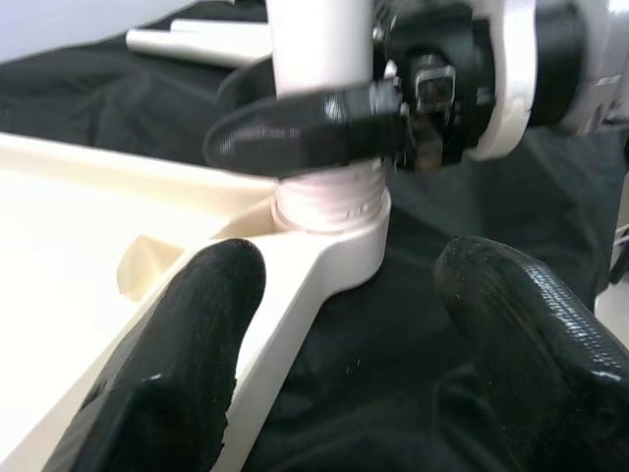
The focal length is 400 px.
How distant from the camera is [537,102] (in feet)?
0.44

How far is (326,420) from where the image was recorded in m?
0.16

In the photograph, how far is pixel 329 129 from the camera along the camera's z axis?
0.424ft

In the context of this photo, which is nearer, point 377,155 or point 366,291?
point 377,155

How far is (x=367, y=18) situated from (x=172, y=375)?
0.12 metres

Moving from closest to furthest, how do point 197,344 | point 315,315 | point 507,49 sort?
point 197,344
point 507,49
point 315,315

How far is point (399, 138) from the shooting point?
0.14m

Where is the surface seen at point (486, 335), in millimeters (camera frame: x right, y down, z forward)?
(32, 19, 75)

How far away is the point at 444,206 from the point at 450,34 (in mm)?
146

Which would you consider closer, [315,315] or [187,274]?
[187,274]

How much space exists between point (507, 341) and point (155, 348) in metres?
0.06

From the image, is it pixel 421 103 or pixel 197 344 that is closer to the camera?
pixel 197 344

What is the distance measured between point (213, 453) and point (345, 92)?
10.3 cm

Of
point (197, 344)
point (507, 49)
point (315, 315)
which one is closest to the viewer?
point (197, 344)

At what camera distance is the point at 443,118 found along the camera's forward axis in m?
0.13

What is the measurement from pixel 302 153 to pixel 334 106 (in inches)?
0.73

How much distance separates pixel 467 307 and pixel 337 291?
4.93 inches

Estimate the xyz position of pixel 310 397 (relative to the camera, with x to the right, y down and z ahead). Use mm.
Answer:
(-4, 70, 171)

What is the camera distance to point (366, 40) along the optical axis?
12.7cm

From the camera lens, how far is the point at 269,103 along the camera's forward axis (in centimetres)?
13.4

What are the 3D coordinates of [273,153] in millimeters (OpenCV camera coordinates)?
(-15, -27, 135)

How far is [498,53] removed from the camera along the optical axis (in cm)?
12.3

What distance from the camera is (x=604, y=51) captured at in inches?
4.82
